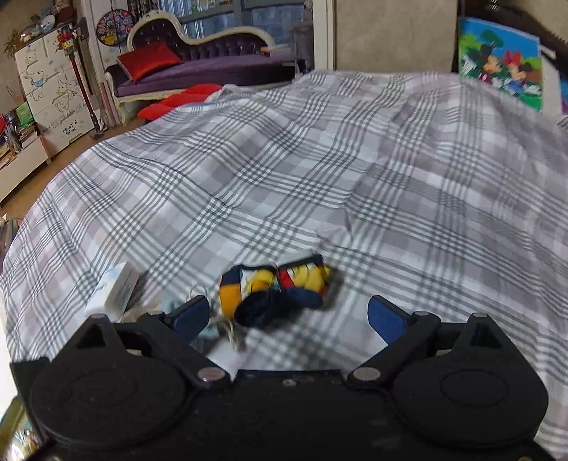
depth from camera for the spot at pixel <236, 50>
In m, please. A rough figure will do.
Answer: roughly 1.46m
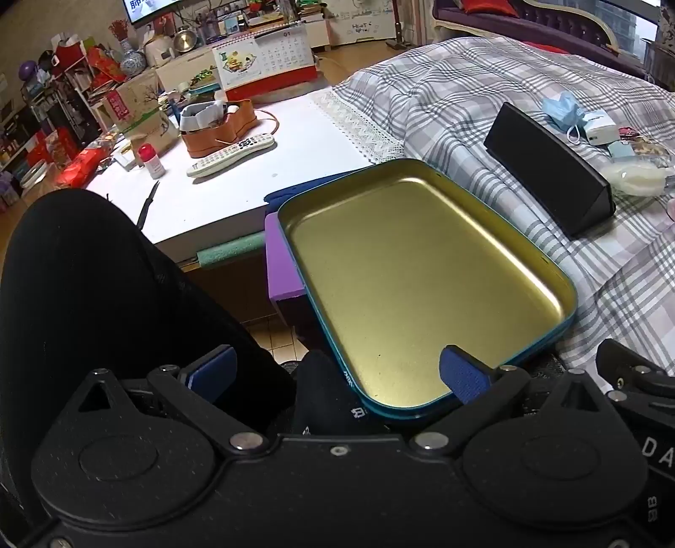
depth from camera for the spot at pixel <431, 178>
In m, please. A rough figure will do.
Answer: roughly 0.37m
